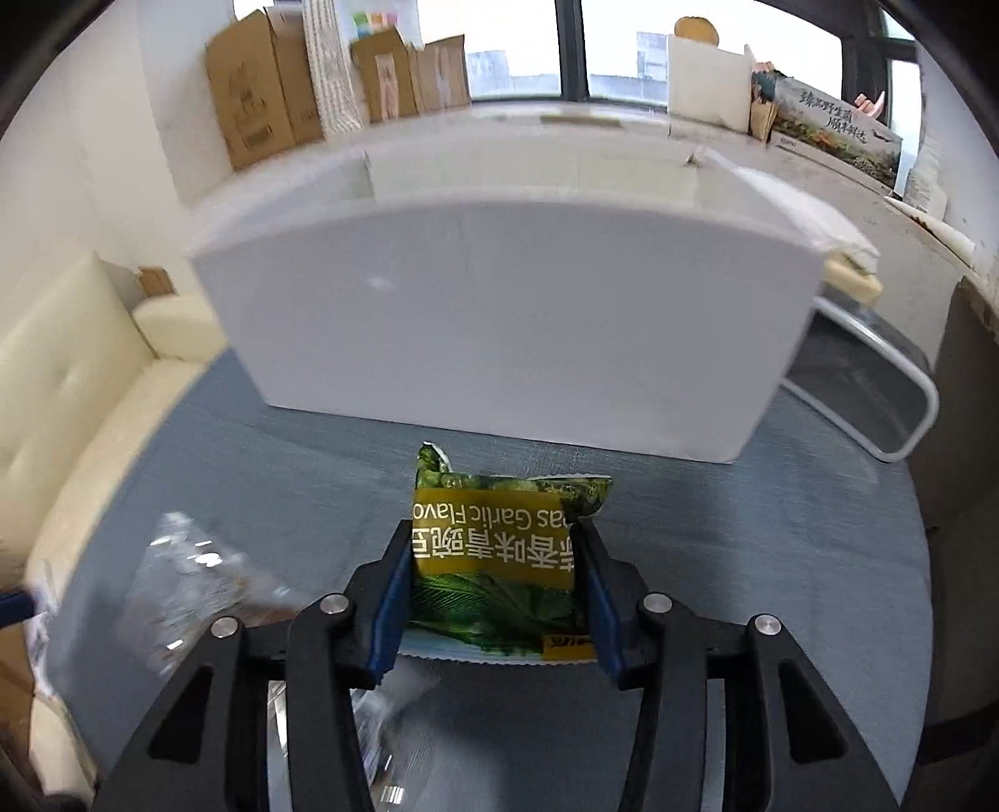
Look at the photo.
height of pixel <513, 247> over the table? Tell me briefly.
Pixel <513, 247> is 0.102 metres above the table.

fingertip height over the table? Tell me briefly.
The tool tip's height over the table is 0.030 metres.

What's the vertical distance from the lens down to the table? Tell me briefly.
The camera is 0.153 metres above the table.

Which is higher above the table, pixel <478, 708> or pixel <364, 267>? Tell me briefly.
Of pixel <478, 708> and pixel <364, 267>, pixel <364, 267> is higher.

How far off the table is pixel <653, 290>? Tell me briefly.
Pixel <653, 290> is 0.091 metres above the table.

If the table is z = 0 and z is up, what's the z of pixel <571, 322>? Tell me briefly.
Measured up from the table, pixel <571, 322> is at 0.074 metres.

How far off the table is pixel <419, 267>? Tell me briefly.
Measured up from the table, pixel <419, 267> is at 0.095 metres.

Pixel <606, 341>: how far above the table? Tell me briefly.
Measured up from the table, pixel <606, 341> is at 0.067 metres.

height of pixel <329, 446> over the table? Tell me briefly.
Relative to the table, the height of pixel <329, 446> is 0.000 metres.

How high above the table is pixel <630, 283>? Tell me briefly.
Pixel <630, 283> is 0.092 metres above the table.

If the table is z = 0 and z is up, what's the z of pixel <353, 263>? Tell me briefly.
Pixel <353, 263> is 0.098 metres above the table.

